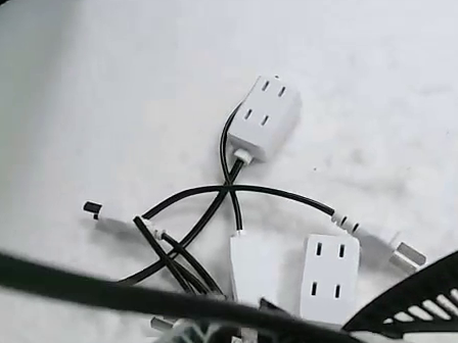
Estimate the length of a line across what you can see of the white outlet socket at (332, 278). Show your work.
Real span ≈ 2.9 cm
Opposite edges: (301, 276), (356, 281)
Span in pixels = √((356 - 301)² + (281 - 276)²) = 55 px
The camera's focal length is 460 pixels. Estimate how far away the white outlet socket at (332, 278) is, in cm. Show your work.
Distance from the camera = focal length × real span / span in pixels = 460 × 2.9 / 55 = 24.3 cm
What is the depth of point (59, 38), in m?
0.371
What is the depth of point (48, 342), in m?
0.273
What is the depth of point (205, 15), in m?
0.352
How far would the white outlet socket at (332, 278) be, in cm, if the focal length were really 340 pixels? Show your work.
Distance from the camera = focal length × real span / span in pixels = 340 × 2.9 / 55 = 17.9 cm
